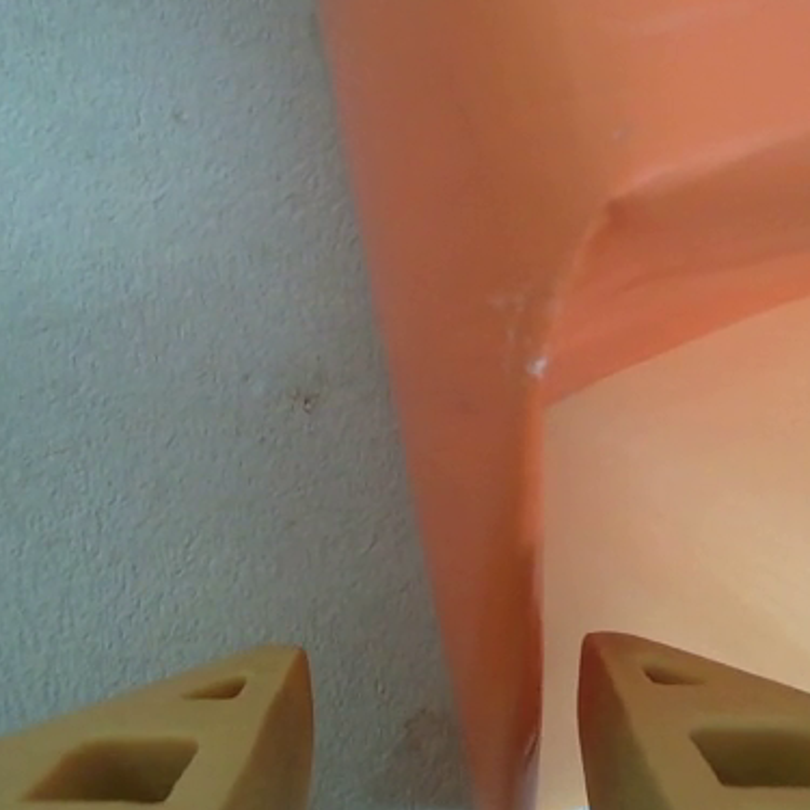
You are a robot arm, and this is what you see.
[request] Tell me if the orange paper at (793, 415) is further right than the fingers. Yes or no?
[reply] yes
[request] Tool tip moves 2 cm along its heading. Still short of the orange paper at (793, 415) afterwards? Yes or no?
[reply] yes
